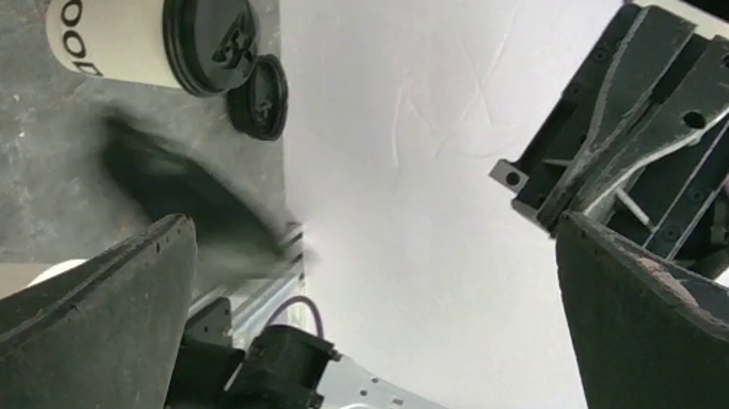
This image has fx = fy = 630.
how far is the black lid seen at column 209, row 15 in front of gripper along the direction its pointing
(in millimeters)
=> It's 234 millimeters.
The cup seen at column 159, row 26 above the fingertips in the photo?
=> Yes.
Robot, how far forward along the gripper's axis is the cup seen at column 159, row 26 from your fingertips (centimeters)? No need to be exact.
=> Around 22 centimeters to go.
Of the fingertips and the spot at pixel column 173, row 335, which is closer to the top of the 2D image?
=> The fingertips are closer to the top edge than the spot at pixel column 173, row 335.
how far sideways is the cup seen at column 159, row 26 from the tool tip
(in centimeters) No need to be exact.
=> 13 centimeters to the left.
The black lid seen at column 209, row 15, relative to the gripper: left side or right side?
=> Pretty sure it's left.
